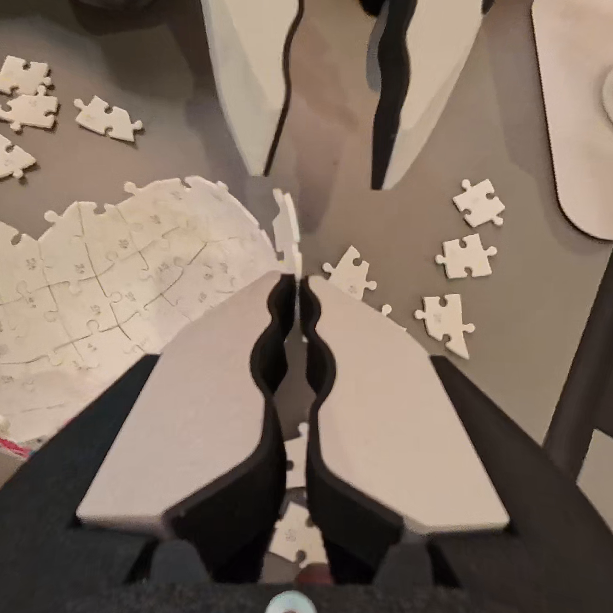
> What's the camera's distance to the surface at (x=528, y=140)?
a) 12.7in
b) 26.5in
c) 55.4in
a)
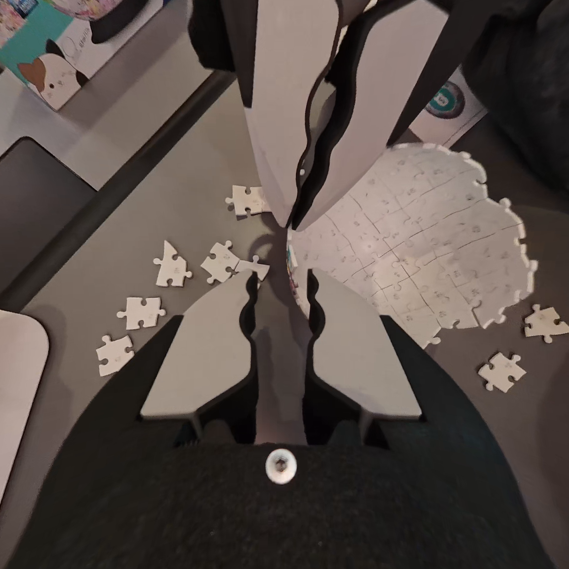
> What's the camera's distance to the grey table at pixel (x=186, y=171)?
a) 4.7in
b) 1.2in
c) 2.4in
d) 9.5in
d)
